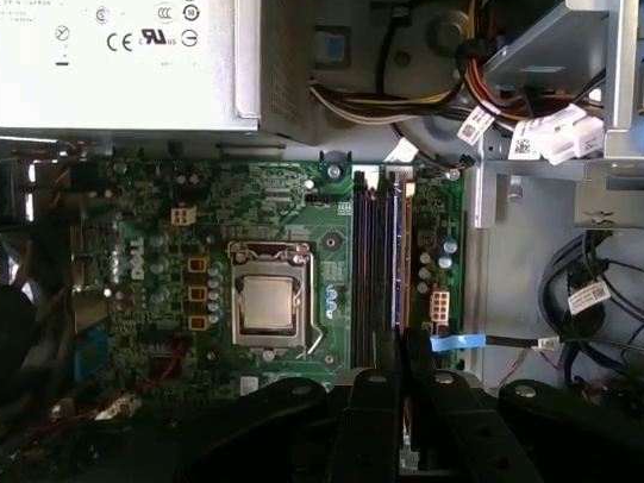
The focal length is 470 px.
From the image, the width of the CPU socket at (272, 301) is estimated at 2.0 in.
